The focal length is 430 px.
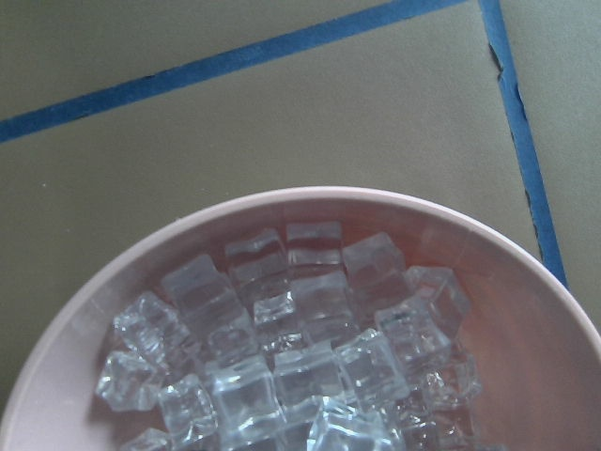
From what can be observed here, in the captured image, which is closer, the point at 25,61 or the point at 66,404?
the point at 66,404

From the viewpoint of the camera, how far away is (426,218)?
0.134 metres

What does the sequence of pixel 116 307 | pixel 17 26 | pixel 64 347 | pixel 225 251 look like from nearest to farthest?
pixel 64 347 < pixel 116 307 < pixel 225 251 < pixel 17 26

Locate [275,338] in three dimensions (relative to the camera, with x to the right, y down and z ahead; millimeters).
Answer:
(-11, 47, 177)

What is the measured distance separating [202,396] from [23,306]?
0.115 metres

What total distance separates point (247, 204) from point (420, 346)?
0.332 ft

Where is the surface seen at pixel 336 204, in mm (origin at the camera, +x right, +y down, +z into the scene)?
(11, -6, 136)

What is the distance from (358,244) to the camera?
177 millimetres

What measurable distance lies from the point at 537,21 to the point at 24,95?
0.845 feet

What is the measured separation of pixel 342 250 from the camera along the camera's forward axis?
6.99 inches

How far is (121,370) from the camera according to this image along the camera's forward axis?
16.8cm

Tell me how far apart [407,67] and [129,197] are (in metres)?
0.154

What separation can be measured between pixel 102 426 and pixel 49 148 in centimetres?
13.3

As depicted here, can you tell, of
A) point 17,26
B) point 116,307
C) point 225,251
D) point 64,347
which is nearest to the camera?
point 64,347

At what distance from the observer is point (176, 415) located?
177 mm

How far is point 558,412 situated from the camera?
0.164m

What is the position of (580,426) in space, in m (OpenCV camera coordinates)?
(0.099, 0.072, 0.154)

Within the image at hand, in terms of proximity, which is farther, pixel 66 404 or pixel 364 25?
pixel 364 25

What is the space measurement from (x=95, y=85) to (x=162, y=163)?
0.049 m

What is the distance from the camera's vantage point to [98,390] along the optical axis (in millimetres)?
168

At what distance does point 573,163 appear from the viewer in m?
0.227

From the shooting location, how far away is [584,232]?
23.1 centimetres

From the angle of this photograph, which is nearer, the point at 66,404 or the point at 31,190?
the point at 66,404
